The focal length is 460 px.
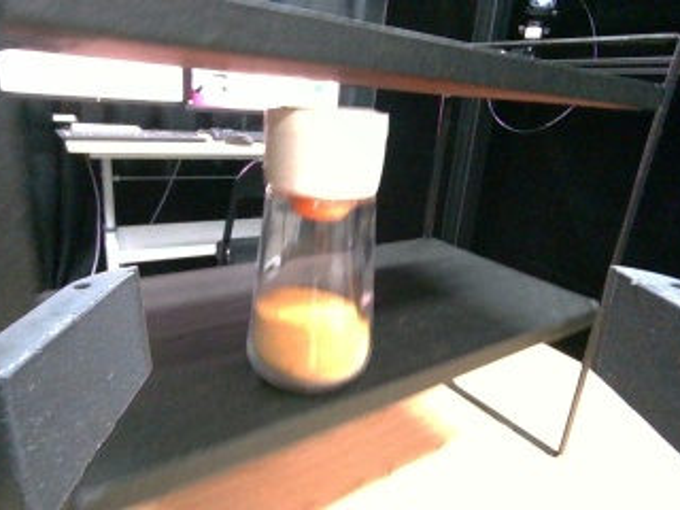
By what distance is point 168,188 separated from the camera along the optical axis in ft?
6.336

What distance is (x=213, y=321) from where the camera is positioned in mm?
290

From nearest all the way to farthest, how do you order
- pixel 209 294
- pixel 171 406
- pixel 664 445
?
pixel 171 406
pixel 209 294
pixel 664 445

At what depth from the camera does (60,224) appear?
183.4cm

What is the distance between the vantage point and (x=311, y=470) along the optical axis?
396 mm

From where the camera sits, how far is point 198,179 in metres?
1.974

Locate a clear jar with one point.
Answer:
(315, 279)

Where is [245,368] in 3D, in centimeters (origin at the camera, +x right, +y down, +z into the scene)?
(-5.1, 6.1, 24.8)

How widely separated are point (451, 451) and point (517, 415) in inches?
4.26

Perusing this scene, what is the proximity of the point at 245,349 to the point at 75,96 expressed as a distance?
1.555 m

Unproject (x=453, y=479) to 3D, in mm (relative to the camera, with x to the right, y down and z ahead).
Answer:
(99, 196, 406)

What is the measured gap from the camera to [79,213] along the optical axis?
1.849 m

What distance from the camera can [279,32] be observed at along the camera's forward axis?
22.3cm

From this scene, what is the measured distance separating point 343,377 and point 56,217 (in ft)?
6.489

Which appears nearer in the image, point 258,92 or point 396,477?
point 396,477

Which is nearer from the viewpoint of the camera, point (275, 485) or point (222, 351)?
point (222, 351)

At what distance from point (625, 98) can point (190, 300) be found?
397mm

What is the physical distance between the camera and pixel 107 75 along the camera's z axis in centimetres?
148.6
